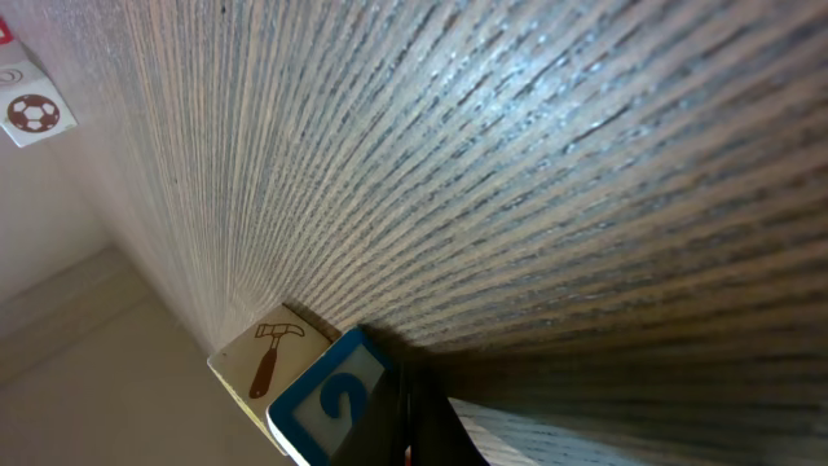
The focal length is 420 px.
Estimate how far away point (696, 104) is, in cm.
3.1
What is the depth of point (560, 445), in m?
0.073
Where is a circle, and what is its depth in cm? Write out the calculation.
Pixel: (32, 111)
Edge pixels: (32, 95), (32, 132)
Apparent span = 132 − 95 = 37 px
Physical span ≈ 2.0 cm
Depth = focal length × physical span / apparent span = 420 × 2.0 / 37 = 22.7 cm
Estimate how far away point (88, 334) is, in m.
0.686
